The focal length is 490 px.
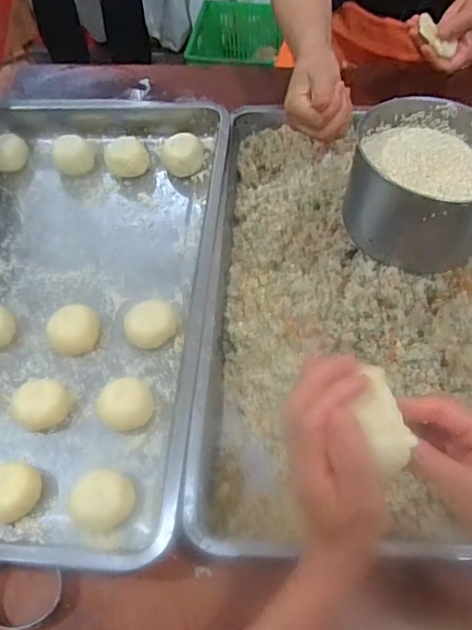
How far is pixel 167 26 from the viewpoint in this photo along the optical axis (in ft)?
6.812

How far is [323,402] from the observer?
0.851 ft

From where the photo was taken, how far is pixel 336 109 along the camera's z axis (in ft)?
1.895

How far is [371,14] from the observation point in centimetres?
86.7

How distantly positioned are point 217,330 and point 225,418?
0.093 m

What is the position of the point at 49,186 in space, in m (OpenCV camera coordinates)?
(-0.249, -0.163, 0.724)

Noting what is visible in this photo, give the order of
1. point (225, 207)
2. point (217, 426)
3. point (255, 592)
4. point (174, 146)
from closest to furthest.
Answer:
1. point (255, 592)
2. point (217, 426)
3. point (225, 207)
4. point (174, 146)

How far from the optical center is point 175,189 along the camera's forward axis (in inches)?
27.32

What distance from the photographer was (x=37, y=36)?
1849mm

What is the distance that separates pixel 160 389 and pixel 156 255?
0.602ft

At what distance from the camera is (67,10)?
181.6 centimetres

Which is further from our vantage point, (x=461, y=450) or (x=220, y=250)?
(x=220, y=250)

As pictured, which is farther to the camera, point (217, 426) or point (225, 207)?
point (225, 207)

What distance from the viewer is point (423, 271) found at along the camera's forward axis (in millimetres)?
438

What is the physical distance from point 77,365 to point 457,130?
1.444 ft

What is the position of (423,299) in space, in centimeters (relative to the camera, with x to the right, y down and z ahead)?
(17.2, -1.2, 44.4)

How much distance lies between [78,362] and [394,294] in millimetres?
334

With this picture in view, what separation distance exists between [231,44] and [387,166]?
66.10 inches

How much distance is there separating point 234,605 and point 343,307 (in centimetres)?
28.8

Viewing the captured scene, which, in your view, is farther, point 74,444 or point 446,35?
point 446,35

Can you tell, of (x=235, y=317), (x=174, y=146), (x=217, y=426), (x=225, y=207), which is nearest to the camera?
(x=217, y=426)

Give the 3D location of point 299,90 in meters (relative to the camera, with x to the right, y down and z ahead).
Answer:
(0.074, -0.242, 0.600)

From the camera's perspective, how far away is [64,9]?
5.947ft
